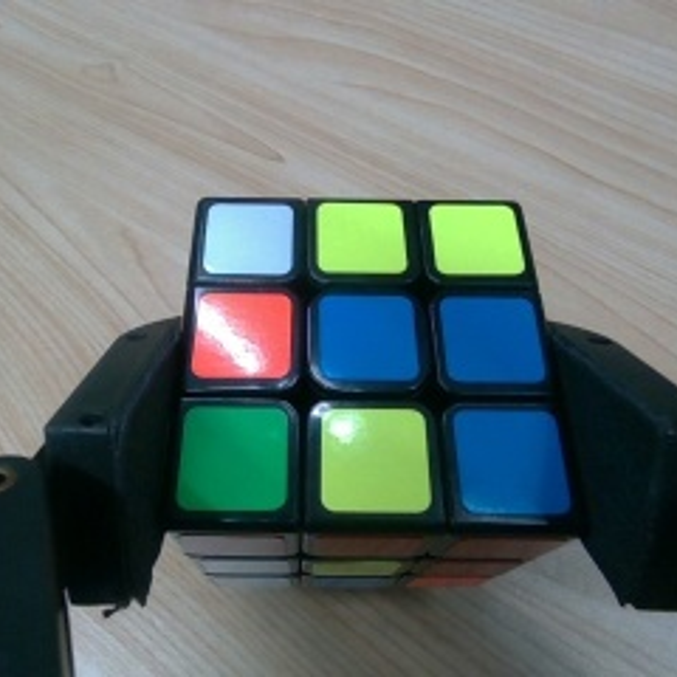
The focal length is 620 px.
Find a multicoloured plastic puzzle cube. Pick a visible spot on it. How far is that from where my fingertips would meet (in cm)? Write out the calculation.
Where the fingertips would meet: pixel (346, 373), depth ≈ 11.2 cm
Multicoloured plastic puzzle cube: pixel (370, 475), depth ≈ 7.3 cm
Forward = object depth − fingertip depth = 7.3 − 11.2 = -3.9 cm
Right of the fingertips ≈ 0.0 cm
Down from the fingertips ≈ 1.0 cm
Total distance = √(forward² + right² + down²) = √((-3.9)² + 0.0² + 1.0²) = 4.0 cm
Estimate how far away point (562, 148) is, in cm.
21.3
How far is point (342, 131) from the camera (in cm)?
22.9
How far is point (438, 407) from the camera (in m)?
0.079
